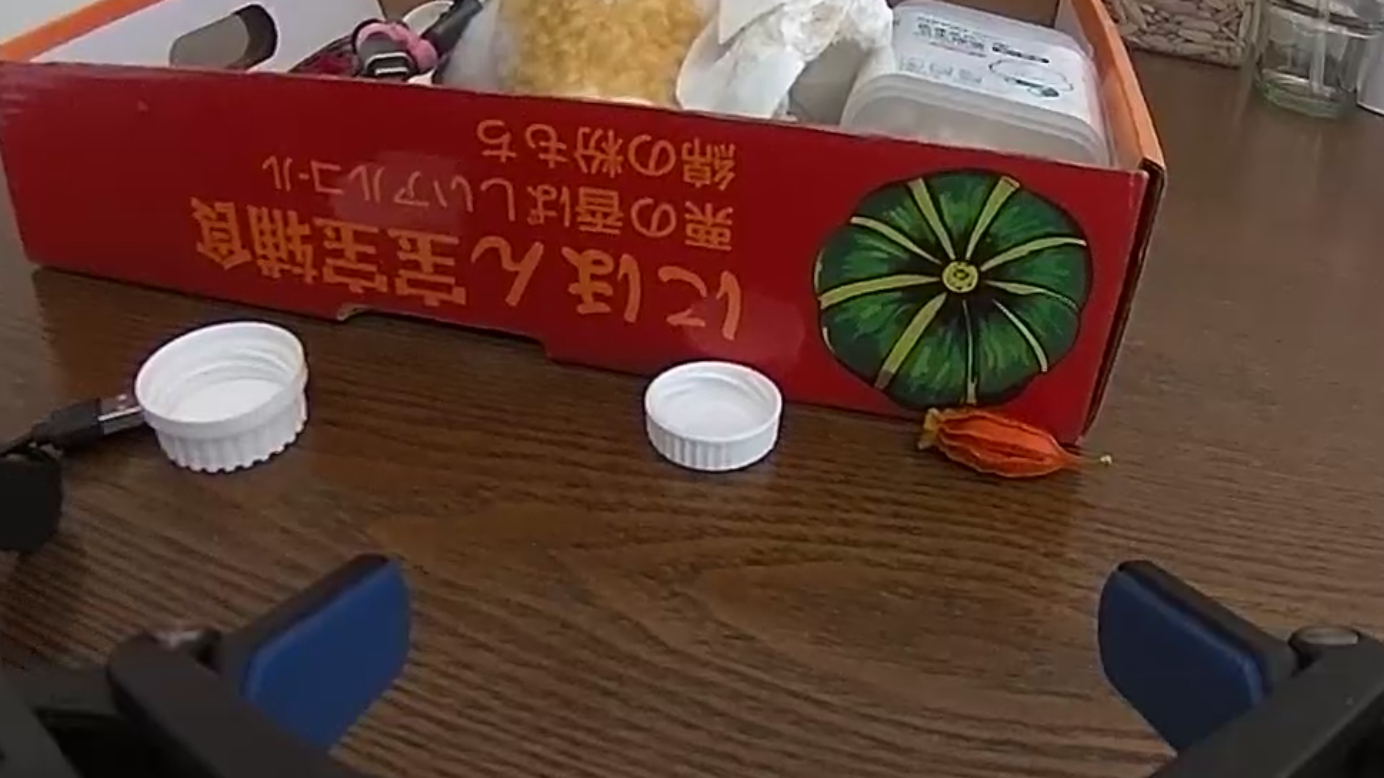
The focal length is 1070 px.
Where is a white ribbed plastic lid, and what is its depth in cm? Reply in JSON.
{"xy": [711, 416], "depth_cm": 23.3}
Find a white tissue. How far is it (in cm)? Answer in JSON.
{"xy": [807, 16], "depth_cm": 23.6}
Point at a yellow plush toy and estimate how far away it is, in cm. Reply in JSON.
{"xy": [600, 9], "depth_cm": 25.1}
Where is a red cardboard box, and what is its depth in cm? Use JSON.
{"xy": [879, 273], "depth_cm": 23.0}
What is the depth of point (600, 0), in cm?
25.1
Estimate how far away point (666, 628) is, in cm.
19.1
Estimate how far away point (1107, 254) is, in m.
0.217
